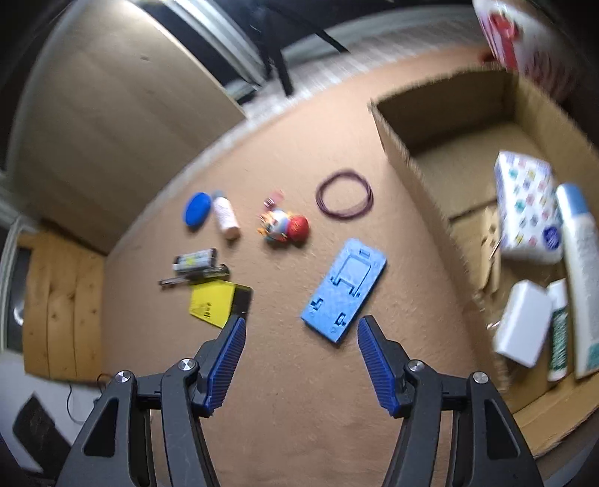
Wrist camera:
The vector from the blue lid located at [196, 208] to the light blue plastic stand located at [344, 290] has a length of 22.7 cm.
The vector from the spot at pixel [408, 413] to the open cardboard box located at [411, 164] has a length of 12.1 cm.
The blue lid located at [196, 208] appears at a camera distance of 28.4 cm.
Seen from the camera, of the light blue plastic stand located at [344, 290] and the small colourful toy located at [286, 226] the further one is the small colourful toy.
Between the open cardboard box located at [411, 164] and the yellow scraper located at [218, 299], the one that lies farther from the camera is the yellow scraper.
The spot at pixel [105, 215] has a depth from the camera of 39.7 cm.
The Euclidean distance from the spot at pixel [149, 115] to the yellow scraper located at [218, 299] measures 32.4 cm.
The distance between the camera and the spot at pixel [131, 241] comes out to 41.3 cm.
